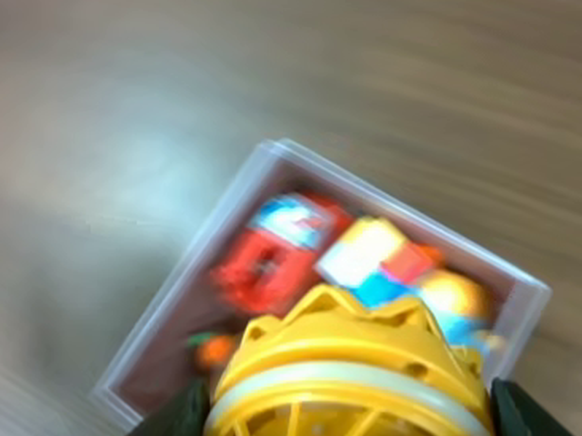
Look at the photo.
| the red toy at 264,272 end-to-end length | 10cm |
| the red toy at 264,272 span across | 6cm |
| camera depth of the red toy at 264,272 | 36cm |
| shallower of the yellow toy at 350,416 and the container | the yellow toy |
